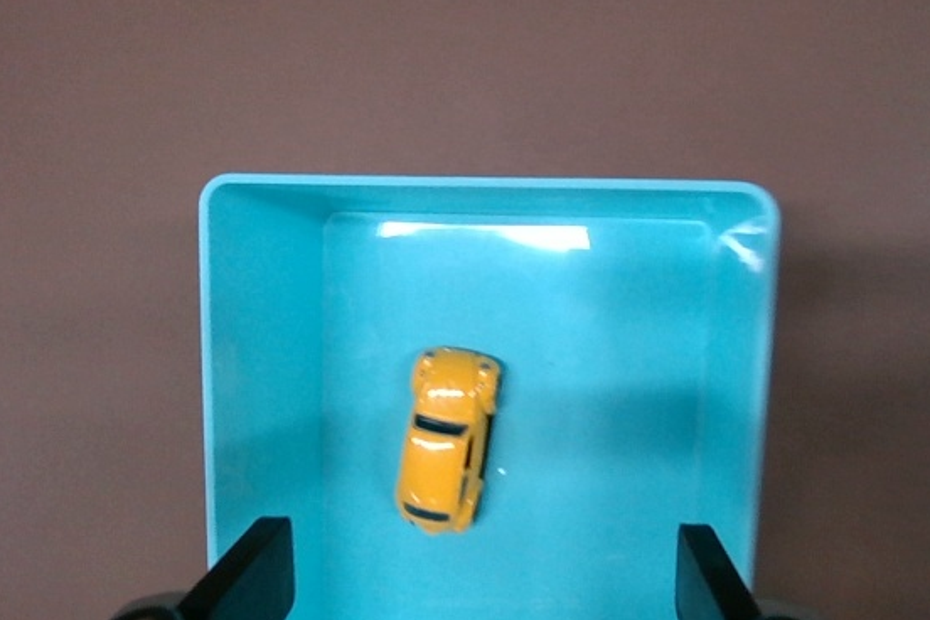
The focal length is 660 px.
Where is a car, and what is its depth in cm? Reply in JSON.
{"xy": [447, 438], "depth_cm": 34.6}
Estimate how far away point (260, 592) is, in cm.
13.2
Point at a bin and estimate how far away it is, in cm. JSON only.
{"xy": [261, 376], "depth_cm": 33.1}
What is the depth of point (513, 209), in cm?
33.9
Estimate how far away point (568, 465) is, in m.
0.377
